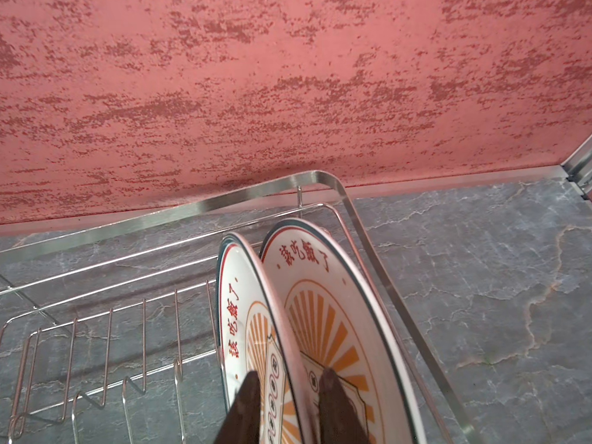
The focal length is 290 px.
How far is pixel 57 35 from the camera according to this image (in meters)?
0.212

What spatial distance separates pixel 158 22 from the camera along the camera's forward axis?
21.5 centimetres

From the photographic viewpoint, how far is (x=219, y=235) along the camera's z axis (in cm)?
34.1

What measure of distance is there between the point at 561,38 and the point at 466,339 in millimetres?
274

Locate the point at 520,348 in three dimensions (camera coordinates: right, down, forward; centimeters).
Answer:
(20.4, 10.8, 27.6)

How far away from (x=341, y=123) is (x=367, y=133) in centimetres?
3.8

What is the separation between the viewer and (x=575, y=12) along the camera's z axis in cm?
26.2

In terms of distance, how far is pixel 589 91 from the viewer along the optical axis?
336 millimetres

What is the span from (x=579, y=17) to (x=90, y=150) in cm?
47.3

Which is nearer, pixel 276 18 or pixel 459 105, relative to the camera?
pixel 276 18

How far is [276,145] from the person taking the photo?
12.83 inches

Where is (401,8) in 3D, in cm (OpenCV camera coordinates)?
(8.3, -15.8, 23.4)

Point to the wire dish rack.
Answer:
(234, 198)

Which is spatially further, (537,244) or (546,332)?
(537,244)

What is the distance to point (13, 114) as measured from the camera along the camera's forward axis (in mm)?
255

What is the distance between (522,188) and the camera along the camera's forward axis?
1.235 feet

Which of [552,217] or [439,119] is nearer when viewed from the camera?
[439,119]

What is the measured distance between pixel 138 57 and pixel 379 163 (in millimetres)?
276
